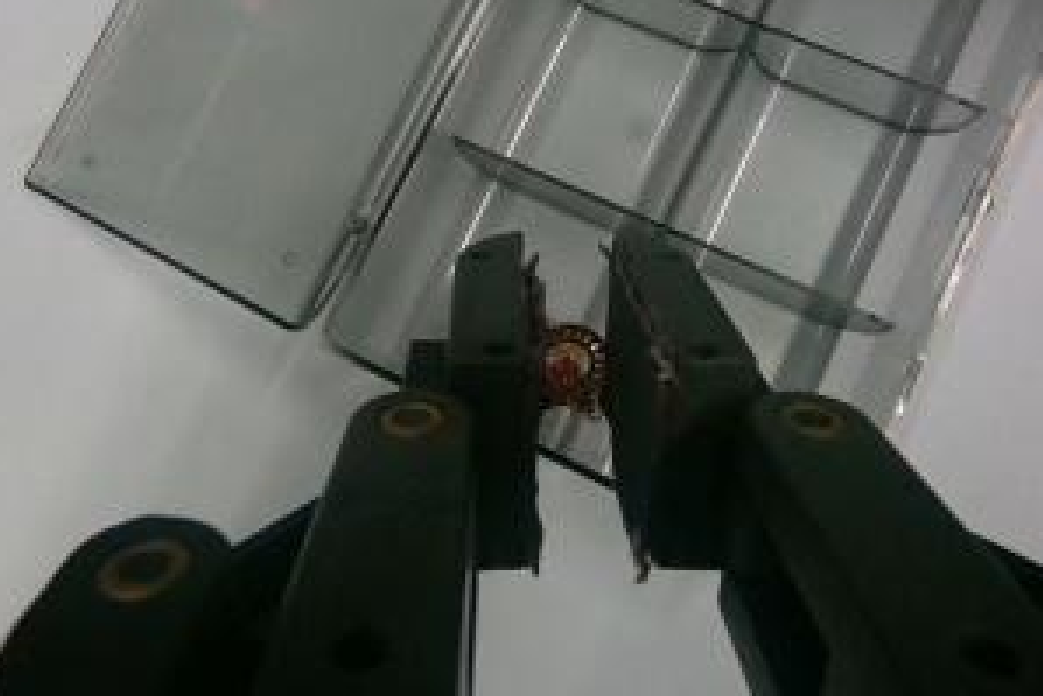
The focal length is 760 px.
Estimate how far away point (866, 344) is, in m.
0.204
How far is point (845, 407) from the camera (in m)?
0.075
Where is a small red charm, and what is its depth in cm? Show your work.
Position in the image: (572, 365)
Endpoints: (574, 327), (574, 410)
Apparent size = 410 - 327 = 83 px
Actual size ≈ 1.0 cm
Depth = focal length × actual size / apparent size = 760 × 1.0 / 83 = 9.2 cm
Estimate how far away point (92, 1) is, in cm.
24.8
